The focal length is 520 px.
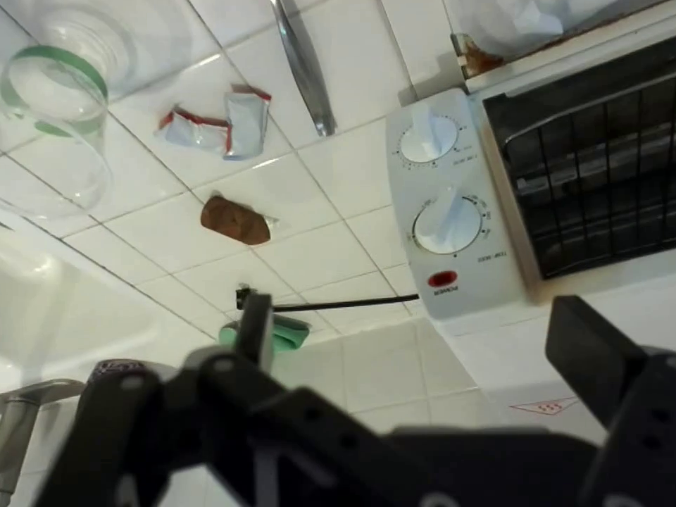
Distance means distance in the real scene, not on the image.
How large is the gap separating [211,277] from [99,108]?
11.62 inches

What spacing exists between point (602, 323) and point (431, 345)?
57.5 cm

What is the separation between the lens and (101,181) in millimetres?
467

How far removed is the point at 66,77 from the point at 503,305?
11.92 inches

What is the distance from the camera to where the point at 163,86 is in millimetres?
388

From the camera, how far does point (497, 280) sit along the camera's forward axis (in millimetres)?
294

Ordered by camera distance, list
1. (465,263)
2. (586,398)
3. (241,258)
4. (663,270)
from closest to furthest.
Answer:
(586,398) → (663,270) → (465,263) → (241,258)

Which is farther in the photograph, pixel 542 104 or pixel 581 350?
pixel 542 104

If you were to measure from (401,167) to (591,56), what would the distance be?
0.15 metres

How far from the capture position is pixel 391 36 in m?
0.36

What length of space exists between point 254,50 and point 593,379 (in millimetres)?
316

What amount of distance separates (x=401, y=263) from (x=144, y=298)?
1.070 ft

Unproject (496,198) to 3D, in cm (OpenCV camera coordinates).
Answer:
(9.7, -3.4, 32.2)

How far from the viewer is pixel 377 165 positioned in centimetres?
47.5

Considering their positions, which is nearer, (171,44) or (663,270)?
(663,270)

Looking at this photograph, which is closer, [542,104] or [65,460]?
[65,460]

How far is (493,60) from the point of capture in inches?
14.20

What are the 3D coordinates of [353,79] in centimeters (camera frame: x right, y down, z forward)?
(1.2, -13.2, 39.3)

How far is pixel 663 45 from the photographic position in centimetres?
34.5

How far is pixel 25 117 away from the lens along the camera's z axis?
355mm

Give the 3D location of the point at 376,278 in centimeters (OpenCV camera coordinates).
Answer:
(4.7, 3.1, 63.7)

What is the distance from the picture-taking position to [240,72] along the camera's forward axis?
382 mm

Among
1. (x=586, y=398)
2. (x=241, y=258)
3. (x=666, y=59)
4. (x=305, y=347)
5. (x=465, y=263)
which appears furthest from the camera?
(x=305, y=347)
